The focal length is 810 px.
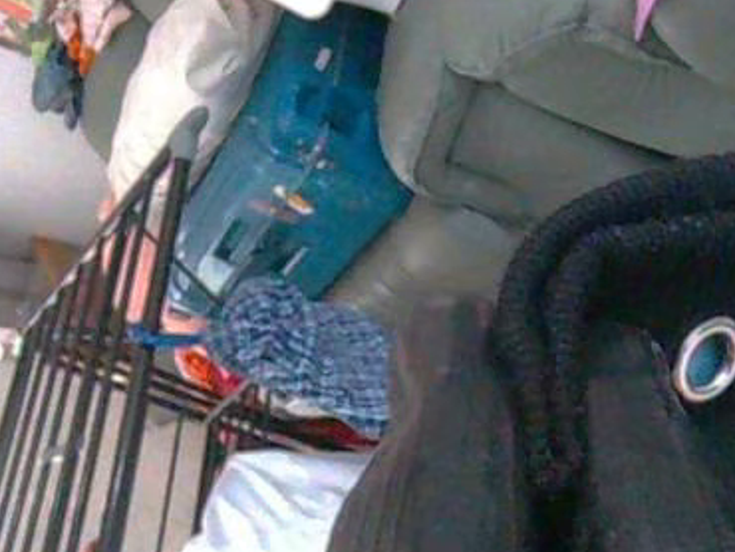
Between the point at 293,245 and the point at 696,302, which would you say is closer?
the point at 696,302

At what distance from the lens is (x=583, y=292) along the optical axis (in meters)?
0.07

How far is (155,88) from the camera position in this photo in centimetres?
128.1

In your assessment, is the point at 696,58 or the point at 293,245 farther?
the point at 293,245

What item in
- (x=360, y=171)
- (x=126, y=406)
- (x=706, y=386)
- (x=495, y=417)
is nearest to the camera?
(x=495, y=417)

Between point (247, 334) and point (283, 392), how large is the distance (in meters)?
0.07

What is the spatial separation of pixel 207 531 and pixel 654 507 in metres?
0.74

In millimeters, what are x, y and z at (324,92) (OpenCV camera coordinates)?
(-58, -260, 1165)

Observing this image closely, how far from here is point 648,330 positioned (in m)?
0.08

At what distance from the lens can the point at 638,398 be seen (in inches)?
2.44

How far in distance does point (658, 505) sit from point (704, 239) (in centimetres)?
3.4

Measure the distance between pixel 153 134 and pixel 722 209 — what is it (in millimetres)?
1339

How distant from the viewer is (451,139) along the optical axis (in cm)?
106.3

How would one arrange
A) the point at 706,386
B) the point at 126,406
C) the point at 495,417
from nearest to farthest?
the point at 495,417 → the point at 706,386 → the point at 126,406

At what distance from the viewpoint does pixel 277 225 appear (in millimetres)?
1270

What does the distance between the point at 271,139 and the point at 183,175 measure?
0.937 ft

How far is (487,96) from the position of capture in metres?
1.00

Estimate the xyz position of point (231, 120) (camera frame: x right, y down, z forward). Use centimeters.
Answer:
(-20.6, -24.0, 128.4)

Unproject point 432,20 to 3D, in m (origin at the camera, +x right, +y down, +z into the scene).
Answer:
(0.082, -0.319, 1.013)

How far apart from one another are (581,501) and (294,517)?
2.464ft

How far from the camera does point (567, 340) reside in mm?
66

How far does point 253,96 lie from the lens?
1.24m

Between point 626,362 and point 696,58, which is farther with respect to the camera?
point 696,58
